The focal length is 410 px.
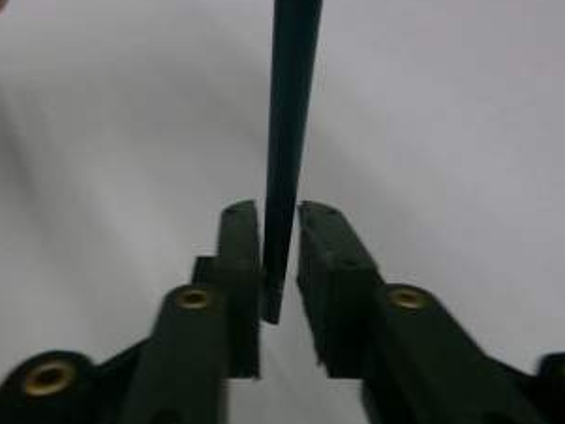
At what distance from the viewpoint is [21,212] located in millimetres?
148

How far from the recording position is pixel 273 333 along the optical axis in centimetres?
12.9

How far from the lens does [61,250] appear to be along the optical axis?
5.50 inches

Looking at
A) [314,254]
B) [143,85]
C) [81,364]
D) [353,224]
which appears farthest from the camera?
[143,85]

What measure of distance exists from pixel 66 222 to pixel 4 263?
2.5 centimetres

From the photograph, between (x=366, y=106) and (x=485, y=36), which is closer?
(x=366, y=106)

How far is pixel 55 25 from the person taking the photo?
22.5cm

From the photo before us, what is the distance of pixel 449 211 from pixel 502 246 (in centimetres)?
2.2

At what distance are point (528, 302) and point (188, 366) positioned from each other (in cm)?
13.1

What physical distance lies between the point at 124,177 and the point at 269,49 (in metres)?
0.112

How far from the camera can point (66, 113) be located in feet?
0.597

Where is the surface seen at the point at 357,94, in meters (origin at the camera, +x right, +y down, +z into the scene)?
(0.036, -0.057, 0.204)

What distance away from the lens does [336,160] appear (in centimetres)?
17.6

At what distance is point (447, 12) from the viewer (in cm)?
25.7

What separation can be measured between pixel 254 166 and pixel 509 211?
10.1cm

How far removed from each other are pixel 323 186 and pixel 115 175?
8.5 centimetres

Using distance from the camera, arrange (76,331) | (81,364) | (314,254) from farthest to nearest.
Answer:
(76,331) > (314,254) > (81,364)

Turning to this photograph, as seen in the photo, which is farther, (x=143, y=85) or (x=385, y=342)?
(x=143, y=85)

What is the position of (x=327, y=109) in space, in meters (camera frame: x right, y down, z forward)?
(0.021, -0.048, 0.196)

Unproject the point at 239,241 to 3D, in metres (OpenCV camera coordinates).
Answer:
(-0.009, 0.006, 0.082)

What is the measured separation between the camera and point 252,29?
23.4cm

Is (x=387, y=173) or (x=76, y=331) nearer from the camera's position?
(x=76, y=331)

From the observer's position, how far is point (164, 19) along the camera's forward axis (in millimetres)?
235
